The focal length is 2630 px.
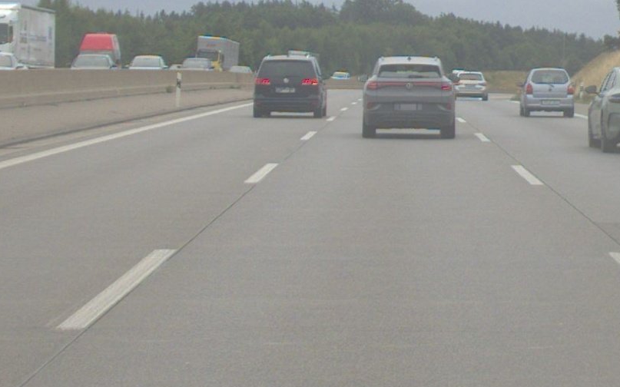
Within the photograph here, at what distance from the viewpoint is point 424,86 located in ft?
162

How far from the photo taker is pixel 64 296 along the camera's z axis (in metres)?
16.6

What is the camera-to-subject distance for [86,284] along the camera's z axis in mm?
17341

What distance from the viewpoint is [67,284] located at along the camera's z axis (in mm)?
17360

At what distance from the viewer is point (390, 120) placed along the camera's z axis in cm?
4971

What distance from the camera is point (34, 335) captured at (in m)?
14.3

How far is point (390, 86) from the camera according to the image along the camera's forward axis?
49736mm
